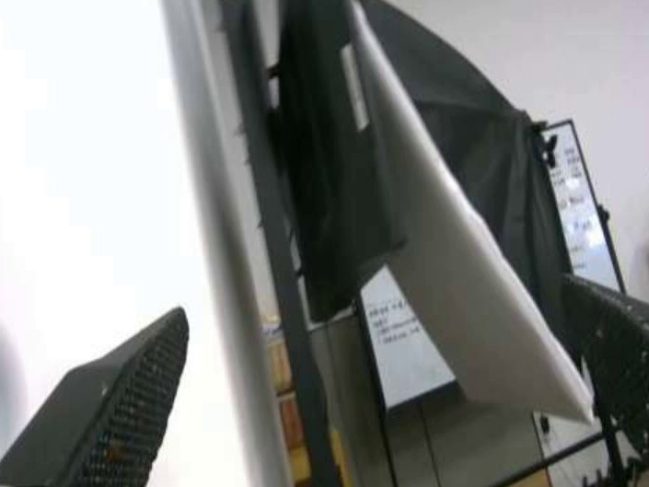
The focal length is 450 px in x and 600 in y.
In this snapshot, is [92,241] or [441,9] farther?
[441,9]

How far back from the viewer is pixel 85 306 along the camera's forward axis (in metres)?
0.530

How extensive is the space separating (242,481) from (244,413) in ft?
0.191

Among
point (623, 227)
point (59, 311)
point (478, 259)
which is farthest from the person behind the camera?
point (623, 227)

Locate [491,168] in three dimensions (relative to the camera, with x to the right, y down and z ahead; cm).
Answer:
(30.8, -10.3, 83.1)

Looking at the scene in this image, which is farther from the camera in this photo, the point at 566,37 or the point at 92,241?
the point at 566,37

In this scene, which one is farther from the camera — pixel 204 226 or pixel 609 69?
pixel 609 69

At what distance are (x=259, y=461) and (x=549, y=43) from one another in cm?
280.1

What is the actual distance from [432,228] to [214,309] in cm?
43.8

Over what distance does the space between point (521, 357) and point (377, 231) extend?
0.374m

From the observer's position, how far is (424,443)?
2459 mm

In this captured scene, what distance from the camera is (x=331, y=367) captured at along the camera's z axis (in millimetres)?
2507

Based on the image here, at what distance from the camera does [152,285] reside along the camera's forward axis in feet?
1.778

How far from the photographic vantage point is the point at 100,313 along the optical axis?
531mm

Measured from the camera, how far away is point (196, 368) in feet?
1.764

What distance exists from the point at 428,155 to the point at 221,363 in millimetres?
421

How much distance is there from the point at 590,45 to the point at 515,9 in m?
0.481

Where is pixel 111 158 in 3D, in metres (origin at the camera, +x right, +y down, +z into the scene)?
(-0.258, -0.076, 0.556)

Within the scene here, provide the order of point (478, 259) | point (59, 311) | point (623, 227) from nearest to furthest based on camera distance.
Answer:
point (59, 311)
point (478, 259)
point (623, 227)

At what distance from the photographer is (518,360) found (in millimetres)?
793

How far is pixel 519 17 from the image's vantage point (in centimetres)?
271.7

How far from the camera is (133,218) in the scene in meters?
0.547

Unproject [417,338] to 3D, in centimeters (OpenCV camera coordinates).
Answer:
(43.7, 33.5, 210.0)
